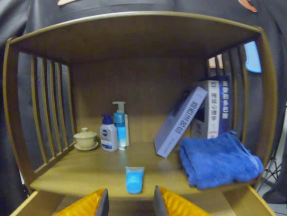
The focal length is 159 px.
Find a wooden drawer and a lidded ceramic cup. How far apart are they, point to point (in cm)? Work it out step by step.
Wooden drawer: at (250, 213), depth ≈ 24.1 cm
Lidded ceramic cup: at (85, 138), depth ≈ 54.3 cm
Offset across the image ≈ 47.9 cm
Depth offset = 54.3 − 24.1 = 30.2 cm
Straight-line distance = √(offset across the image² + depth offset²) = √(47.9² + 30.2²) = 56.6 cm
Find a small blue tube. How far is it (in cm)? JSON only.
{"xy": [134, 179], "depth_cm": 29.4}
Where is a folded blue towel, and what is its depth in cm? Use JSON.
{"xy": [218, 160], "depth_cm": 29.6}
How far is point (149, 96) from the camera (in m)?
0.603
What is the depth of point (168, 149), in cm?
46.6
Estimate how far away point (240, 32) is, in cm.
23.2
